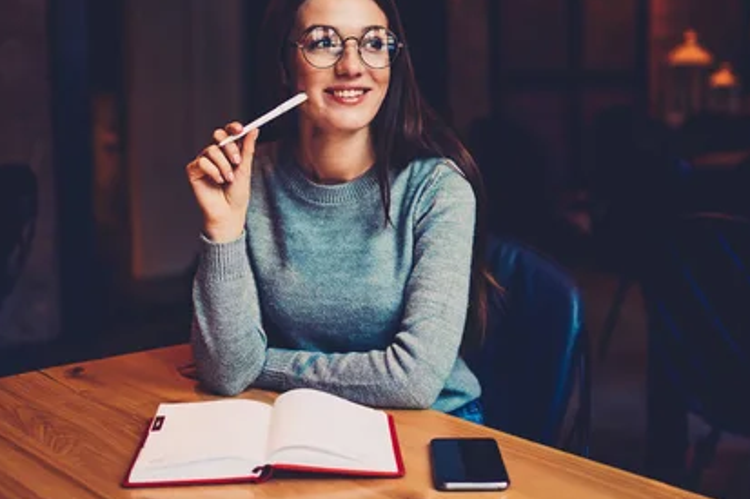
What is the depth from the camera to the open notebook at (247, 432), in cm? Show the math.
Edge pixels: (138, 446), (397, 436)
Physical size across the line of sight: about 31.5 cm
Apparent size = sqrt((397 - 138)^2 + (446 - 436)^2) = 259 px
Focal length: about 1020 px
Depth = focal length * physical size / apparent size = 1020 * 31.5 / 259 = 124.1 cm
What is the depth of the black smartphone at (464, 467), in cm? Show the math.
Edge pixels: (429, 464), (505, 464)
Physical size across the line of sight: about 8.9 cm
Apparent size = 505 - 429 = 76 px
Depth = focal length * physical size / apparent size = 1020 * 8.9 / 76 = 119.4 cm
